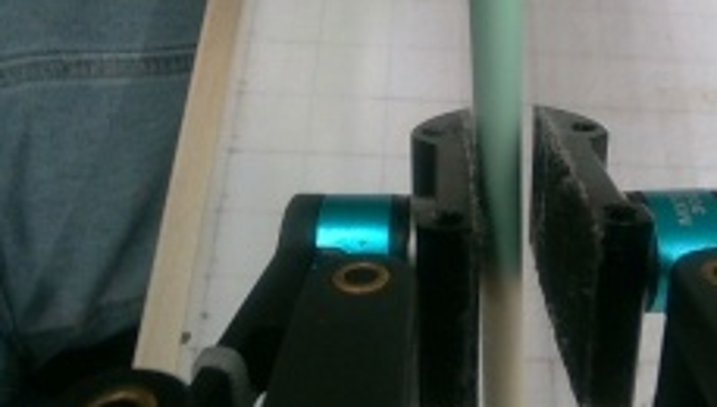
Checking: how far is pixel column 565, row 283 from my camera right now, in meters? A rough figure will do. 0.08 m
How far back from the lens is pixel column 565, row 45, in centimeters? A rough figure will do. 22 cm
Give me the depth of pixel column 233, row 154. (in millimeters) 210 mm
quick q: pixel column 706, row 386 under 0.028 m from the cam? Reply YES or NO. NO
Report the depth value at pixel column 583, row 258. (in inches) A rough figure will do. 3 in
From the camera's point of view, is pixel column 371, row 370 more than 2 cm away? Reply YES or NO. YES
